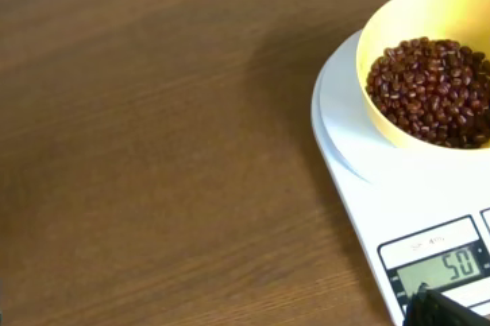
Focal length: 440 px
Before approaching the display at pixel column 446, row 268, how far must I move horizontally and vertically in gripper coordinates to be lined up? right 159 mm, down 124 mm
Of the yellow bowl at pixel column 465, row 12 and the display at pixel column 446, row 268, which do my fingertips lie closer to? the display
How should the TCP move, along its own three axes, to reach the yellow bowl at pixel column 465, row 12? right 175 mm, up 29 mm, forward 239 mm
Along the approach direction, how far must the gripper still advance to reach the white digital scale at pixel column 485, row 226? 171 mm
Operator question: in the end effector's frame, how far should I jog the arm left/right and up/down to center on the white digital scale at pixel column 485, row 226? right 187 mm, down 101 mm
